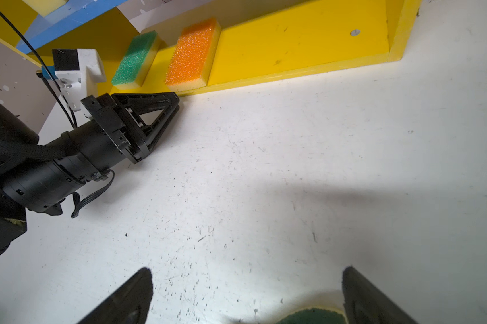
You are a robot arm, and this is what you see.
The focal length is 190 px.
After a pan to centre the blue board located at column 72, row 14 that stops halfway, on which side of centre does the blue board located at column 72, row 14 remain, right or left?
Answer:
left
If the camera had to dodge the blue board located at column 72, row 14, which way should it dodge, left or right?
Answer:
right
